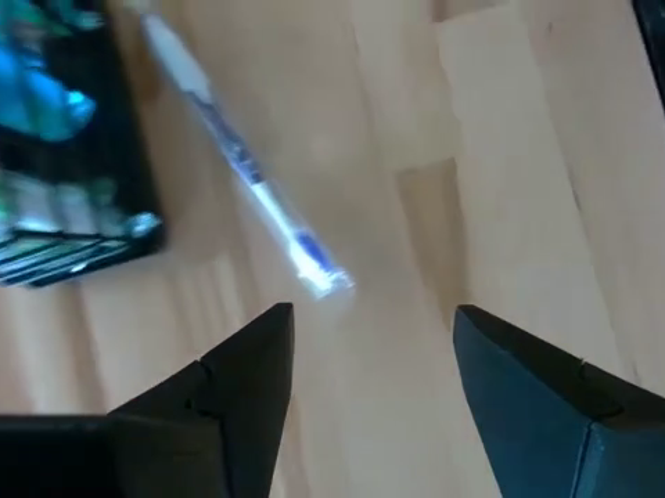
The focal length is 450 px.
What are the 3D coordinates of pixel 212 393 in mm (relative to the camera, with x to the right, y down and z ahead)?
(-17, 21, 64)

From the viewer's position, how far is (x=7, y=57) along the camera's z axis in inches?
7.49

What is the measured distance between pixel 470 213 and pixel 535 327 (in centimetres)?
6.5

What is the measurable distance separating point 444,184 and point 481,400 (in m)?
0.156

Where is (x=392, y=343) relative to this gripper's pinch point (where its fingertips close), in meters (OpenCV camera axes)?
(0.021, 0.028, 0.119)

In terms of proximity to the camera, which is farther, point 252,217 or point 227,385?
point 252,217

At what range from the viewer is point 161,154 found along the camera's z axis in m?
0.247

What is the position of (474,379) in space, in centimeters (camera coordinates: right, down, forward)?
(2.9, 2.7, 9.2)

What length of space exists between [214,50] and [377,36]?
8.9 cm

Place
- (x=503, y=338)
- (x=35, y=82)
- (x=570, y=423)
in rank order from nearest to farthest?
1. (x=570, y=423)
2. (x=503, y=338)
3. (x=35, y=82)

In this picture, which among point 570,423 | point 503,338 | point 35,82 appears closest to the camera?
point 570,423

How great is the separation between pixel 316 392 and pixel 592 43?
0.224 meters

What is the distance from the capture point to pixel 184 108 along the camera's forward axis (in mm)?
247

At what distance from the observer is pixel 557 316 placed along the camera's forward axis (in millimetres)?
219

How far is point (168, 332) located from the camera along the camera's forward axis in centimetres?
24.3

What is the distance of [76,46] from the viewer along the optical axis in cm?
22.9

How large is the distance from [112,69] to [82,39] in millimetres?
20

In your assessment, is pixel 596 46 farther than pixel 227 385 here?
Yes

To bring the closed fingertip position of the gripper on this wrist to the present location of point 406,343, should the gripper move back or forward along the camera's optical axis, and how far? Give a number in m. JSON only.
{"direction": "forward", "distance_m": 0.118}

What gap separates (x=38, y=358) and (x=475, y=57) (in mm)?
290

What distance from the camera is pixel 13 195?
16.9 cm

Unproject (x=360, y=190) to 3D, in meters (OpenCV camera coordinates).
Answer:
(0.015, -0.030, 0.233)

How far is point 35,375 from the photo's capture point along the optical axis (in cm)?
25.1

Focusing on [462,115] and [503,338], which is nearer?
[503,338]

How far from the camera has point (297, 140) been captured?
238mm

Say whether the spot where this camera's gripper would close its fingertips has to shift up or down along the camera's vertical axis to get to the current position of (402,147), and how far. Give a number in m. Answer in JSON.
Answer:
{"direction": "up", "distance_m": 0.072}

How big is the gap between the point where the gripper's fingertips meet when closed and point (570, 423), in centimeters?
5.3
